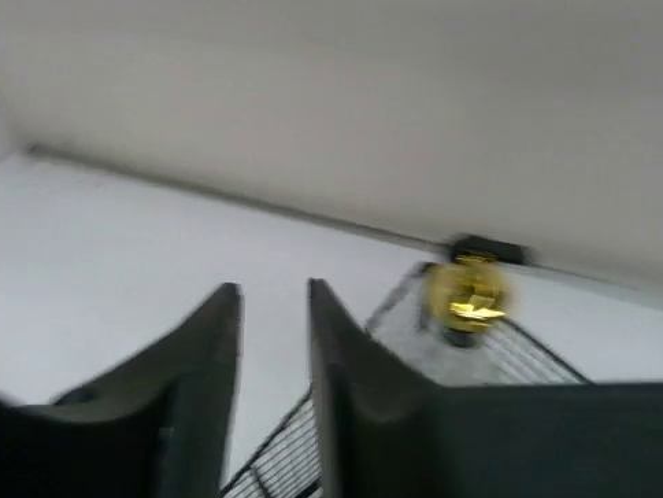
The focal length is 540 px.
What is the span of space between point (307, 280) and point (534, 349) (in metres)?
0.250

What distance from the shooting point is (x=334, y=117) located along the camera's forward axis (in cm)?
61.0

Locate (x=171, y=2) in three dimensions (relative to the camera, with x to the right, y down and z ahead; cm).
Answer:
(-17.8, -27.5, 57.8)

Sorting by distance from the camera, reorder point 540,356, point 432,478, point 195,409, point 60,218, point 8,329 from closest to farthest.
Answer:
point 432,478 < point 195,409 < point 540,356 < point 8,329 < point 60,218

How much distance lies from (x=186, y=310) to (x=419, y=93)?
1.139ft

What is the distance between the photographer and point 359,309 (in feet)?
1.987

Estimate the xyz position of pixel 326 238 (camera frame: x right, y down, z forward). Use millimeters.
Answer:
(-7, -14, 679)

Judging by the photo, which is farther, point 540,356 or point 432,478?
point 540,356

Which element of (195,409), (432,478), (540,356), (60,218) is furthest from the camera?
(60,218)

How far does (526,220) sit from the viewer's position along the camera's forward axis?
0.612m

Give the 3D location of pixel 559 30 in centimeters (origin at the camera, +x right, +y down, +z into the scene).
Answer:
(19.1, -18.3, 45.7)

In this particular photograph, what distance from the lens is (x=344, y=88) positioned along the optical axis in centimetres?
57.8

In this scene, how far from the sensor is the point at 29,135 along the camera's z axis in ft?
2.812

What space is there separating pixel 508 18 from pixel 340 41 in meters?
0.162

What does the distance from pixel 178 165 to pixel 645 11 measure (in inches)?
23.29

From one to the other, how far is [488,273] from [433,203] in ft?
1.407

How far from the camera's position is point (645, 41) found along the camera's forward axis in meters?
0.439

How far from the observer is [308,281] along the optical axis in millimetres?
633

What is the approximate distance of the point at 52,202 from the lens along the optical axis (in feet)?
2.463

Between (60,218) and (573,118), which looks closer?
(573,118)

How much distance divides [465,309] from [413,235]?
472 mm

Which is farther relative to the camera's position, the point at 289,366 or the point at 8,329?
the point at 8,329

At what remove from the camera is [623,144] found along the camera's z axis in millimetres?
509
